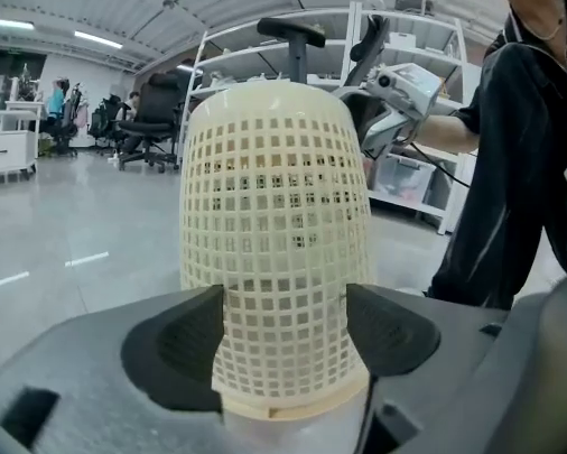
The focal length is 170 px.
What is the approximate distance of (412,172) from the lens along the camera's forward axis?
987mm

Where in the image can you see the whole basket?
(270, 234)

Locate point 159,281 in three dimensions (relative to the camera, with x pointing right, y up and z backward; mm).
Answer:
(-228, -108, -274)

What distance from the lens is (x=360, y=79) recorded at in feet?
1.52

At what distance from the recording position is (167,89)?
134.8cm

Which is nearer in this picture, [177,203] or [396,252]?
[396,252]

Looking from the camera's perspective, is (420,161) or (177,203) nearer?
(177,203)

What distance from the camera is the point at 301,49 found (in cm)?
36.7

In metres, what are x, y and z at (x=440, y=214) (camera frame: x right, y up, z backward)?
(1.210, 0.056, -1.022)

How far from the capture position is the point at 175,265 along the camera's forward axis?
33.0cm

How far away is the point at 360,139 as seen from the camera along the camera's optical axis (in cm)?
15.3

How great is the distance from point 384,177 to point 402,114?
115.4 cm

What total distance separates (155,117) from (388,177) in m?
2.37

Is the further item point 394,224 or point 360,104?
point 394,224

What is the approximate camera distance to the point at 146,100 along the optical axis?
4.121 feet

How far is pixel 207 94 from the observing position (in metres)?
1.61

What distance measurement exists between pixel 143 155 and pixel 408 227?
8.015 ft

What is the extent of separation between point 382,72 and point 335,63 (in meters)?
1.83
